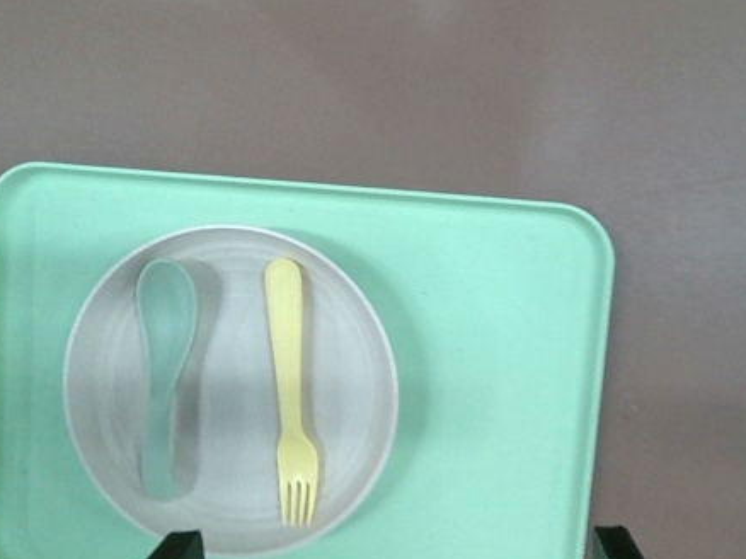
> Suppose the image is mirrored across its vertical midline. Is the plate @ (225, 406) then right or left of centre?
Right
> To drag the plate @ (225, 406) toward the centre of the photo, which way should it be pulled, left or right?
Right
